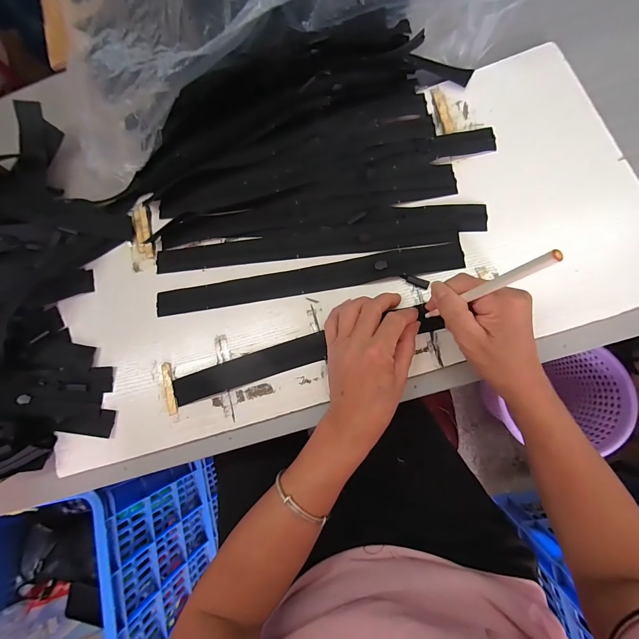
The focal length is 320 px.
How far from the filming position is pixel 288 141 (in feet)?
1.29

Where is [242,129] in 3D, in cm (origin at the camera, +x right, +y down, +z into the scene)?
(-9.3, -23.0, 38.9)

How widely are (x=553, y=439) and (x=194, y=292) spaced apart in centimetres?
39.1

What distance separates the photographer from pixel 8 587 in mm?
661

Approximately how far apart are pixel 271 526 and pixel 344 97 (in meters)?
0.47

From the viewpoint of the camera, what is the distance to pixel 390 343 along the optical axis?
0.29m

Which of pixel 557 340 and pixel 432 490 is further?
pixel 432 490

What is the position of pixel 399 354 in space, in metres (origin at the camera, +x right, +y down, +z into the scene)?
(0.076, 0.034, 0.309)

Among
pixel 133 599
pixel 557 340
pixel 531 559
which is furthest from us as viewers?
pixel 133 599

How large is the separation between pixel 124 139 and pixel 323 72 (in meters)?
0.24

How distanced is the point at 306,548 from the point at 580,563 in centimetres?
24.6

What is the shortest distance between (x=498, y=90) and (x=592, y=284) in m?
0.24

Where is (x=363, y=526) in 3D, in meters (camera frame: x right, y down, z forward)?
(0.063, 0.299, 0.465)

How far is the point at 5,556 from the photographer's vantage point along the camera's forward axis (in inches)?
26.42

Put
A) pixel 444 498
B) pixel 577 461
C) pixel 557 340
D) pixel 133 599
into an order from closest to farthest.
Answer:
pixel 577 461
pixel 557 340
pixel 444 498
pixel 133 599

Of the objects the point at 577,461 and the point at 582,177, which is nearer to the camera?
the point at 577,461

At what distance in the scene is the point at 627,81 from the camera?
0.35m

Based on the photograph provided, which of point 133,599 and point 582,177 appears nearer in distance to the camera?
point 582,177

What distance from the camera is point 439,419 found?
94.7 centimetres

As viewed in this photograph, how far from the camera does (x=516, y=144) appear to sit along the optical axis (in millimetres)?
355

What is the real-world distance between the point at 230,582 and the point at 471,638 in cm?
19.2

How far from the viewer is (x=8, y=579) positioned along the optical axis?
0.66 meters

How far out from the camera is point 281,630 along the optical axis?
315 millimetres
